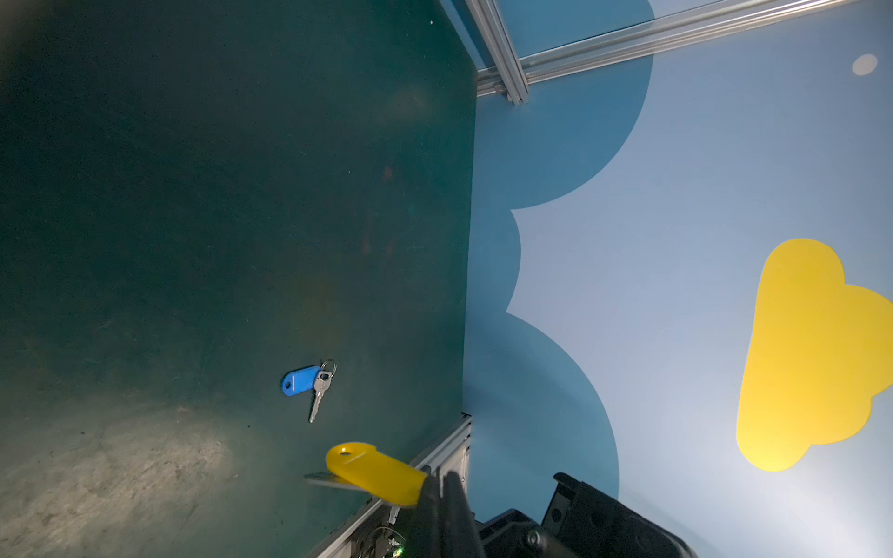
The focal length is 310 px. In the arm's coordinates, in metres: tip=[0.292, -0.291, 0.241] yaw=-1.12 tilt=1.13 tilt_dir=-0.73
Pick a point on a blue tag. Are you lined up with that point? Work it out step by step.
Blue tag: at (299, 380)
Where the gripper would land if it went straight down: (110, 380)
Offset right in the picture ≈ 0.135 m
Offset up in the picture ≈ -0.041 m
Picture right, in the arm's axes = (cos(yaw), sin(yaw)) = (cos(-1.12), sin(-1.12)) = (0.436, -0.900)
Picture up, in the arm's axes = (-sin(yaw), cos(yaw)) = (0.900, 0.436)
Move = offset right * picture right + offset up * picture up = 0.135 * (0.436, -0.900) + (-0.041) * (0.900, 0.436) = (0.022, -0.139) m
New position = tip + move = (0.292, -0.291) + (0.022, -0.139) = (0.314, -0.430) m
Length of the move = sqrt(0.022^2 + (-0.139)^2) = 0.141 m
Lined up (within 0.02 m)? 0.141 >= 0.02, so no
